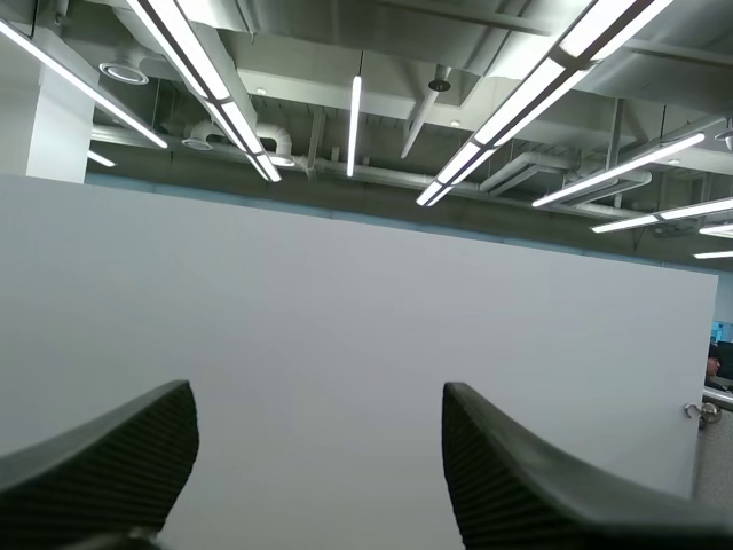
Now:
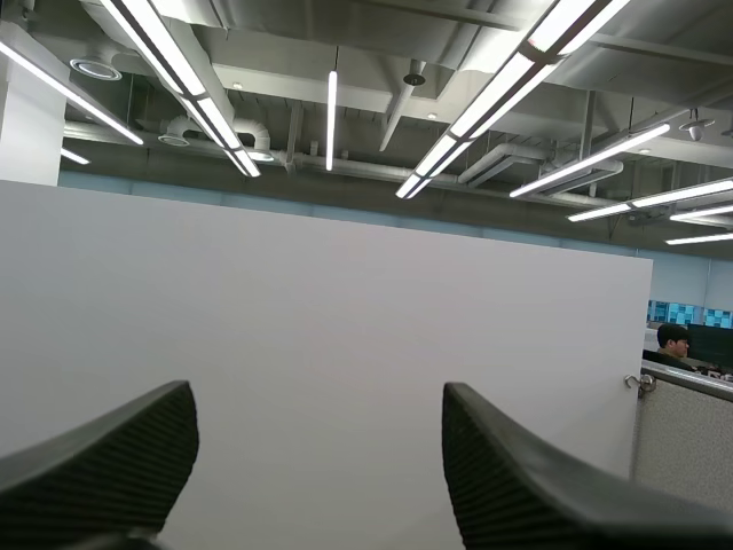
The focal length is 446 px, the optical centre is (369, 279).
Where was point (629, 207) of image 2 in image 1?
[656, 219]
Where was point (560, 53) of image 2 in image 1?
[593, 58]
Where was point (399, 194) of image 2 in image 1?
[419, 201]
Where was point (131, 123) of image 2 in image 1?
[156, 127]
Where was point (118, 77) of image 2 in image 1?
[145, 81]
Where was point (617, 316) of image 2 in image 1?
[676, 338]
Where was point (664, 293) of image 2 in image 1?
hidden
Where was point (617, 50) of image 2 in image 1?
[653, 56]
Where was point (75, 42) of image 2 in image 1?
[104, 47]
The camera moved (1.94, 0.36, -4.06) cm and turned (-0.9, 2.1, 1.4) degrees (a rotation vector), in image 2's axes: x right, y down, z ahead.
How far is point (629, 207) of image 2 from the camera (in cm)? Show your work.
Same point in image 1: (656, 219)
Lens distortion: small
Corrected for the turn = (656, 219) rotated by (0.9, -2.1, -1.4) degrees = (632, 207)
Shift in x = 632 − 629 = 3 px, too small to triangulate
Depth ≈ 444.6 cm
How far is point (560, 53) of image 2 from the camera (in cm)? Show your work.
Same point in image 1: (593, 58)
Lens distortion: small
Corrected for the turn = (593, 58) rotated by (0.9, -2.1, -1.4) degrees = (569, 48)
Shift in x = 569 − 560 = 9 px, too small to triangulate
Depth ≈ 182.8 cm
